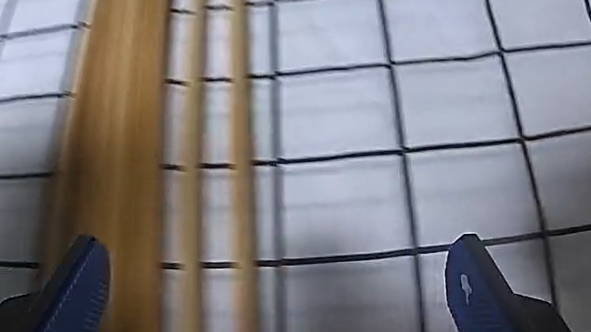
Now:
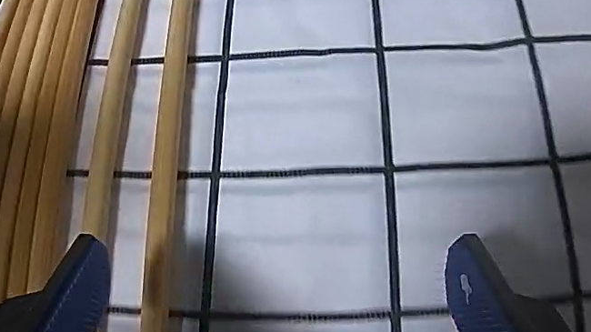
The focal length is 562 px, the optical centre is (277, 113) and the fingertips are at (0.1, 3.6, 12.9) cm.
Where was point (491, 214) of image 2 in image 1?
[478, 179]
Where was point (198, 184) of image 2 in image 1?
[268, 169]
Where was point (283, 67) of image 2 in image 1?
[320, 81]
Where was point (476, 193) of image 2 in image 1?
[467, 165]
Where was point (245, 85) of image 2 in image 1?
[293, 95]
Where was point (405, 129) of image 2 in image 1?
[413, 122]
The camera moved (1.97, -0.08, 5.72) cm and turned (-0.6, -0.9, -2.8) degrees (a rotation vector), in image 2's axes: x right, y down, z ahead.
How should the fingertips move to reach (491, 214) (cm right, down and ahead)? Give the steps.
Match in image 1: (478, 179)
Lens distortion: large, but it has little effect on this depth
Corrected for the turn = (478, 179) rotated by (0.6, 0.9, 2.8) degrees = (484, 183)
Shift in y = 183 - 214 = -31 px
Pixels from centre = 183 - 113 = 70 px
Depth = (focal length * move down - pixels from centre * move ahead) / shift = (562 * (-0.08) - 70 * 5.72) / (-31) = (-44.96 - 400.4) / (-31) = -445.36 / (-31) = 14.4 cm
Right of the camera: about 5.9 cm
Down from the camera: about 2.8 cm
From the fingertips = (right, down, depth) - fingertips = (5.9, 2.8, 14.4) - (0.1, 3.6, 12.9) = (5.8, -0.8, 1.5) cm
If I closed now, would that point be between the fingertips? no
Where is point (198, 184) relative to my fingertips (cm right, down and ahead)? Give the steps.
Match in image 1: (268, 169)
Lens distortion: small
Corrected for the turn = (268, 169) rotated by (0.6, 0.9, 2.8) degrees = (274, 163)
Shift in x = 274 - 198 = 76 px
Pixels from centre = 274 - 277 = -3 px
Depth = (focal length * move right - pixels from centre * move ahead) / shift = (562 * 1.97 - (-3) * 5.72) / 76 = (1107.14 - (-17.16)) / 76 = 1124.3 / 76 = 14.8 cm
Right of the camera = (x - centre x) * depth / focal length = (198 - 277) * 14.8 / 562 = -2.1 cm
Down from the camera = (y - centre y) * depth / focal length = (184 - 113) * 14.8 / 562 = 1.9 cm
From the fingertips = (right, down, depth) - fingertips = (-2.1, 1.9, 14.8) - (0.1, 3.6, 12.9) = (-2.2, -1.7, 1.9) cm
If I closed now, would that point be between the fingertips? no
